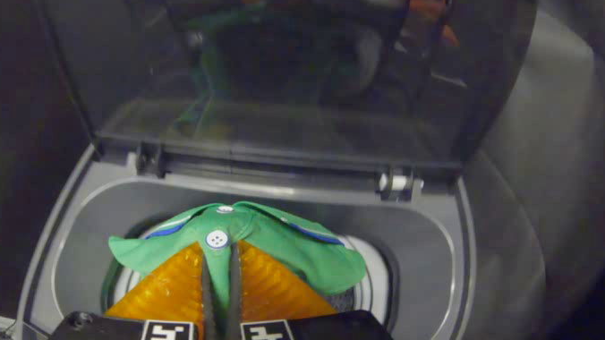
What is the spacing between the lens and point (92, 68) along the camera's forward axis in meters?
0.17

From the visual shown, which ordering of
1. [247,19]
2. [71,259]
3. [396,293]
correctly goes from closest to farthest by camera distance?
[247,19]
[71,259]
[396,293]

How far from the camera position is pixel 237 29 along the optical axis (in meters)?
0.16

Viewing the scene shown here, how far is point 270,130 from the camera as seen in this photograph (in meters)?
0.22

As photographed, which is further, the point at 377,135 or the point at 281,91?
the point at 377,135

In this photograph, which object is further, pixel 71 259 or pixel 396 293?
pixel 396 293

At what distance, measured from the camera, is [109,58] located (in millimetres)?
166

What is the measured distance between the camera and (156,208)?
0.26 metres

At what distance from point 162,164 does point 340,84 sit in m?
0.17

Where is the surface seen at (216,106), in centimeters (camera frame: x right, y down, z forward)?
(-6.4, -5.5, 20.4)

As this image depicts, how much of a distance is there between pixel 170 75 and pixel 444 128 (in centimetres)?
22.8

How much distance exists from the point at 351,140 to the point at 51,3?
27.3 centimetres

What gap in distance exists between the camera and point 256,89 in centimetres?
19.4

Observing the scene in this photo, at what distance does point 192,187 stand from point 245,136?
0.07 meters

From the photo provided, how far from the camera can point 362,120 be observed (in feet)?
0.72

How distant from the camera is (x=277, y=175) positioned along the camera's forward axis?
240 mm

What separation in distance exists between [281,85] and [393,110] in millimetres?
89

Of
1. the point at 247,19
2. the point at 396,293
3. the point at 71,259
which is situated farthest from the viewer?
the point at 396,293

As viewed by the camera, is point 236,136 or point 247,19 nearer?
point 247,19

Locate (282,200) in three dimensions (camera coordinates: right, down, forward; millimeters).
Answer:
(-15, 29, 232)

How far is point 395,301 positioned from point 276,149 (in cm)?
20.6

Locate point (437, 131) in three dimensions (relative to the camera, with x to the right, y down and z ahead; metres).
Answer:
(0.119, -0.032, 0.229)

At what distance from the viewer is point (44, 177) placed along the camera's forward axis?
0.736 ft
